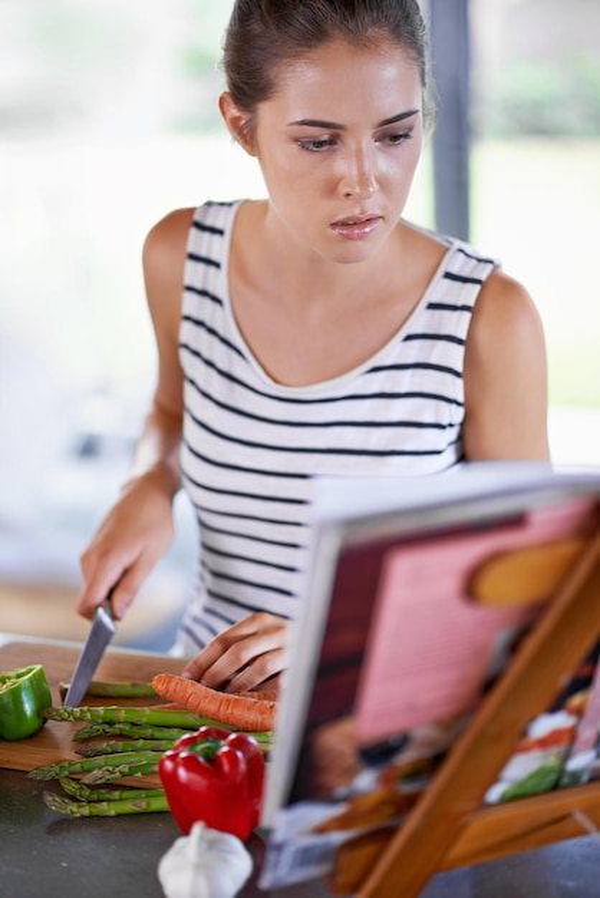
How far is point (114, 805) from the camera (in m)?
1.637
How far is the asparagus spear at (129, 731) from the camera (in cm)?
172.7
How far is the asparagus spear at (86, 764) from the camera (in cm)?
168.5
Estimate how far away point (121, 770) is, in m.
1.677
